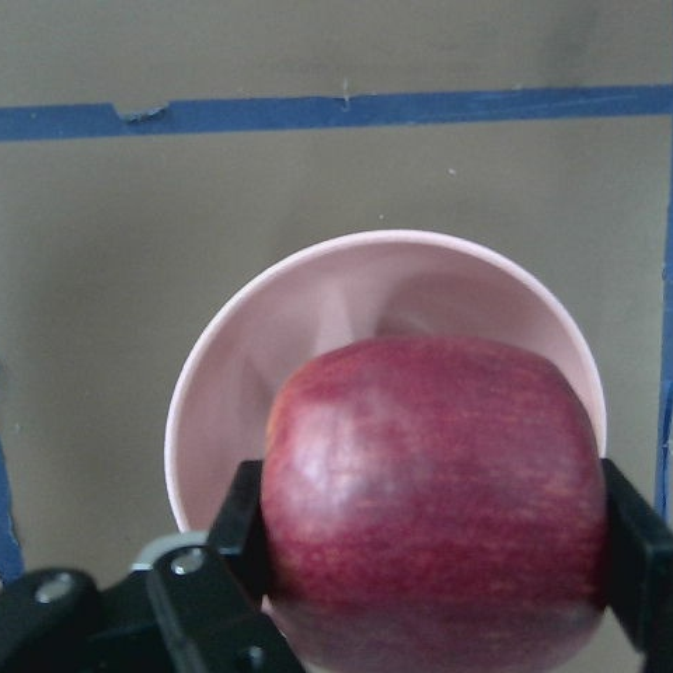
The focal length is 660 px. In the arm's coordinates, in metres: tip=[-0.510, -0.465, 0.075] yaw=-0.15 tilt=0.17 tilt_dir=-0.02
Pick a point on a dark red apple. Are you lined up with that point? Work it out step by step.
Dark red apple: pixel (435, 491)
Where the gripper would land: (424, 493)
Gap right in the image: about -0.007 m
Gap up in the image: about 0.020 m
Image right, in the arm's axes = (cos(yaw), sin(yaw)) = (cos(-0.15), sin(-0.15)) = (0.989, -0.149)
Image up, in the arm's axes = (-sin(yaw), cos(yaw)) = (0.149, 0.989)
Move = gap right * image right + gap up * image up = -0.007 * (0.989, -0.149) + 0.020 * (0.149, 0.989) = (-0.004, 0.021) m
Target = tip + move = (-0.510, -0.465) + (-0.004, 0.021) = (-0.514, -0.444) m
Distance to move = sqrt((-0.004)^2 + 0.021^2) = 0.021 m
Lined up (within 0.02 m)? 0.021 >= 0.02, so no
